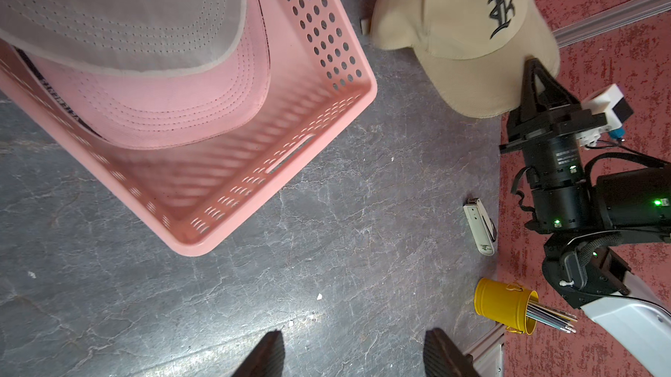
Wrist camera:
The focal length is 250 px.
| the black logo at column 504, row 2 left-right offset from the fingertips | 0.178 metres to the right |
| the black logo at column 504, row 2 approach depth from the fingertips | 0.299 metres |
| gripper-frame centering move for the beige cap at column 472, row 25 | 0.148 metres to the right; 0.128 metres up |
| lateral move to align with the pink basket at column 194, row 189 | 0.160 metres to the left |
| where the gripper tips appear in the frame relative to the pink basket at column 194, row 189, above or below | below |
